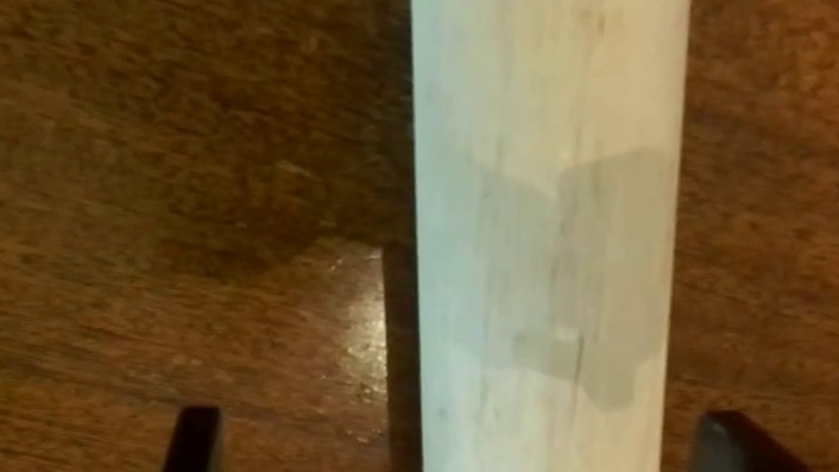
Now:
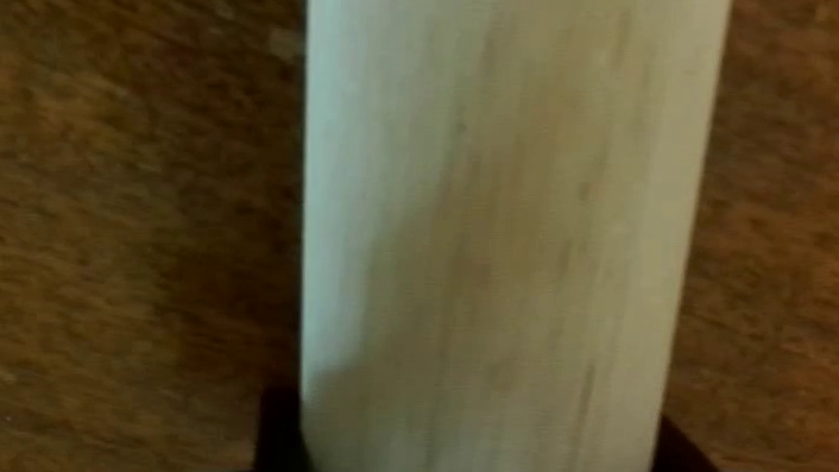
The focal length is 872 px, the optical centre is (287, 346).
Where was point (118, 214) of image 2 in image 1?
[306, 257]
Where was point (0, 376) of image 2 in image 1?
[224, 378]
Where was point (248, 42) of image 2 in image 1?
[393, 132]
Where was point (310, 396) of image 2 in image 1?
moved
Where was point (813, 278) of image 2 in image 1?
[798, 261]
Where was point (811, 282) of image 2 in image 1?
[796, 264]
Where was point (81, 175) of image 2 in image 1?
[280, 232]
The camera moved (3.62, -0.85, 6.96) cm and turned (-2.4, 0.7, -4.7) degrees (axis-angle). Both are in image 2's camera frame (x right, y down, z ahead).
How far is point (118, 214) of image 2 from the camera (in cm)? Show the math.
In image 1: (306, 257)
Lens distortion: small
Without the rotation = (306, 257) rotated by (2.4, -0.7, 4.7) degrees = (304, 221)
Shift in x = 304 - 118 = 186 px
Pixels from centre = 304 - 287 = 17 px
Depth = (focal length * move right - pixels from centre * move ahead) / shift = (872 * 3.62 - 17 * 6.96) / 186 = (3156.64 - 118.32) / 186 = 3038.32 / 186 = 16.3 cm
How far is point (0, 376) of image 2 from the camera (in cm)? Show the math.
In image 1: (224, 378)
Lens distortion: small
Without the rotation = (224, 378) rotated by (2.4, -0.7, 4.7) degrees = (212, 336)
Shift in x = 212 - 0 = 212 px
Pixels from centre = 212 - 287 = -75 px
Depth = (focal length * move right - pixels from centre * move ahead) / shift = (872 * 3.62 - (-75) * 6.96) / 212 = (3156.64 - (-522)) / 212 = 3678.64 / 212 = 17.4 cm
